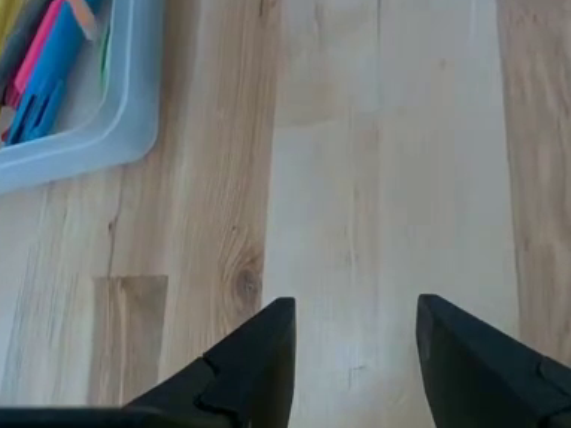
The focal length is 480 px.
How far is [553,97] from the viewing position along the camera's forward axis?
0.15 metres

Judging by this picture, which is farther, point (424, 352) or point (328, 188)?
point (328, 188)

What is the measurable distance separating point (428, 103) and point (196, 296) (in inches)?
4.50

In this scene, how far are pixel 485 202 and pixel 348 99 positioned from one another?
6.7 centimetres

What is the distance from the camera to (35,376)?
21.6cm

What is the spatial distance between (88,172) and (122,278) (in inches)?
2.39

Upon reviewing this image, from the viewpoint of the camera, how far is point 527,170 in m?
0.15

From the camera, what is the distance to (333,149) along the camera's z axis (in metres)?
0.18

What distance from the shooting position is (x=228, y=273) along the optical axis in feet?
0.62

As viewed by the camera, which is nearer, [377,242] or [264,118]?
[377,242]

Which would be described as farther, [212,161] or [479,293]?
[212,161]

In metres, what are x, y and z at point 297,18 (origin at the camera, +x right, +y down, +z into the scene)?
(0.005, -0.084, 0.211)

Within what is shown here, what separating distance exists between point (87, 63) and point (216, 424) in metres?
0.25

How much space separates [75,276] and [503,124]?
0.19 metres

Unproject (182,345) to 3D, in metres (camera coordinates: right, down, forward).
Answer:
(-0.040, 0.051, 0.188)

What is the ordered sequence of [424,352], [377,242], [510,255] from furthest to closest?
[377,242] > [510,255] > [424,352]

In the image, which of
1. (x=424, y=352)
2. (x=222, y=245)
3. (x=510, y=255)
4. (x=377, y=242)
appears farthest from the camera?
(x=222, y=245)

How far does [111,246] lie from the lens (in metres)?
0.22

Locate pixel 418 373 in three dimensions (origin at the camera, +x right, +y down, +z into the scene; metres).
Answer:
(0.042, 0.050, 0.147)

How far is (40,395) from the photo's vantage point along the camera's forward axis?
0.21 metres

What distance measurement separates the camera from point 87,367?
0.672 feet

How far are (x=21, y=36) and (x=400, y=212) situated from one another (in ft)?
0.74

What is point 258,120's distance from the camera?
0.669ft
